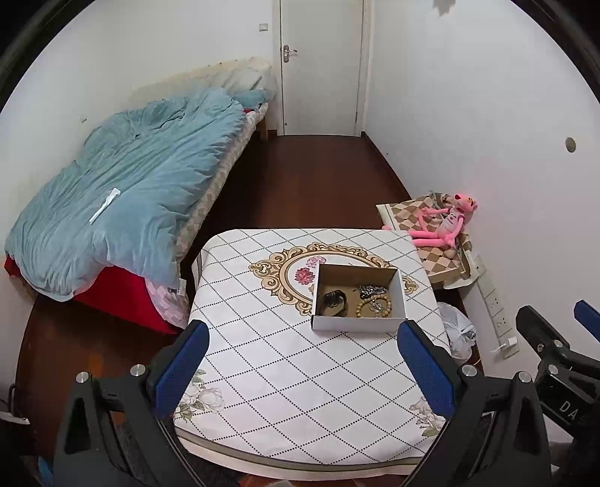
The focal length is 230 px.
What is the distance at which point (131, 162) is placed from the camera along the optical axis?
2.649 ft

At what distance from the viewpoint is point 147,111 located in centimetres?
133.6

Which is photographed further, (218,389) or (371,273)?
(371,273)

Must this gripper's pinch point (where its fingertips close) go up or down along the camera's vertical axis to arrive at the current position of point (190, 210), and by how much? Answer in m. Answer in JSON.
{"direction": "up", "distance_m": 0.178}

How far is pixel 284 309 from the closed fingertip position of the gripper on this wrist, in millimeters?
363

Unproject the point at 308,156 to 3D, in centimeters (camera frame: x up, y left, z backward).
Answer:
(87.3, -6.4, -192.9)

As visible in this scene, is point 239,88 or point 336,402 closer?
point 336,402

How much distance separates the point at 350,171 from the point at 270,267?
1.46 meters

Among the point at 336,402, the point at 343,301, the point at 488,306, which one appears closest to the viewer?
the point at 336,402

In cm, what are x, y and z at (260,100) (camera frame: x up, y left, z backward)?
(131.3, 35.0, -161.9)

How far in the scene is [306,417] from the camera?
33.3 cm

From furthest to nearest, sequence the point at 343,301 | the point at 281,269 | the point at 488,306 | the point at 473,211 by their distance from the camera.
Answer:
the point at 473,211
the point at 488,306
the point at 281,269
the point at 343,301

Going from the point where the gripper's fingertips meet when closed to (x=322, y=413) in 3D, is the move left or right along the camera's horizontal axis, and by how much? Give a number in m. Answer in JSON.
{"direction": "right", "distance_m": 0.038}

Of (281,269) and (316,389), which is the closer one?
(316,389)

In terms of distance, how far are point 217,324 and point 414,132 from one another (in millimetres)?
1494

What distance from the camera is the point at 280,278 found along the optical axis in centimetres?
53.6

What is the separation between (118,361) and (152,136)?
1.34 meters

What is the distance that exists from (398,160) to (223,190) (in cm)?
131.8

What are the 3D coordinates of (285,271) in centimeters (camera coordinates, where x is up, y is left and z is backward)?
(-4.1, 3.8, -54.9)

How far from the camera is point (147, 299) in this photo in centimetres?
56.1

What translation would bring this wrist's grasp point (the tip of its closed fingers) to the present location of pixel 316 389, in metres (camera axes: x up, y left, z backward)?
(-0.212, -0.028, -0.239)

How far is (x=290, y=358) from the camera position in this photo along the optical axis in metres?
0.41

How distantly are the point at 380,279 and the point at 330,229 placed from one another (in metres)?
0.22

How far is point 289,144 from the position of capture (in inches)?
83.48

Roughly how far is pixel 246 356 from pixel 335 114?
2.45 m

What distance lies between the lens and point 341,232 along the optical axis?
637mm

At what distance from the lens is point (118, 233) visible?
43.3 cm
